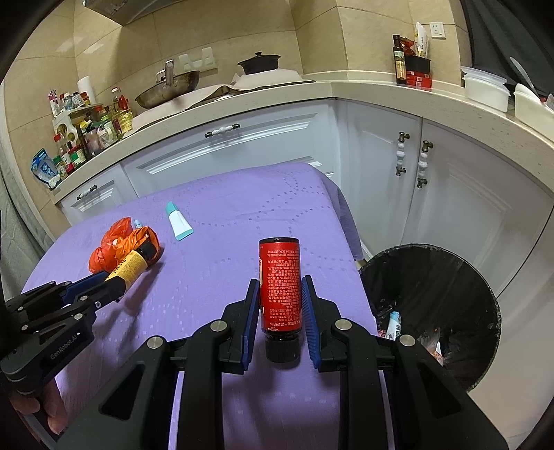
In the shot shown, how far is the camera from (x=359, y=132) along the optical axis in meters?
0.609

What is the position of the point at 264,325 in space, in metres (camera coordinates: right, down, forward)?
(-0.009, 0.051, 0.110)

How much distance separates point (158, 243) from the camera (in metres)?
0.214

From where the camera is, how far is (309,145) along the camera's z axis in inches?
29.54

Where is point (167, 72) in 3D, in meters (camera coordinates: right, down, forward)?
(-0.380, -0.539, 0.483)

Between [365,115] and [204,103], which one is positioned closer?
[365,115]

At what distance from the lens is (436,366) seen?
0.160 ft

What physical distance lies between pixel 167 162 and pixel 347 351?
30.21 inches

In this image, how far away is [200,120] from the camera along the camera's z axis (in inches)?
22.83

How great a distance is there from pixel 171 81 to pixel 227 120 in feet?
1.044

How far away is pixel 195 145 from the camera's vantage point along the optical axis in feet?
2.093

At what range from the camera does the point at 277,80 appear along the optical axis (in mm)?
653

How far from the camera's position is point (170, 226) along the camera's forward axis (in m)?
0.265

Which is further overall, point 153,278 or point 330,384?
point 153,278

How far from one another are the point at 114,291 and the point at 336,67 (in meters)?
1.029

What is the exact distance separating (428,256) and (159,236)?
0.436m

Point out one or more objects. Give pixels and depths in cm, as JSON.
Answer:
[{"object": "black-lined trash bin", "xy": [436, 298], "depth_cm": 30.7}, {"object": "red bottle", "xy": [279, 284], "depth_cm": 11.0}]

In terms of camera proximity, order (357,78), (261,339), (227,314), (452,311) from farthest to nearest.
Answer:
(357,78)
(452,311)
(261,339)
(227,314)
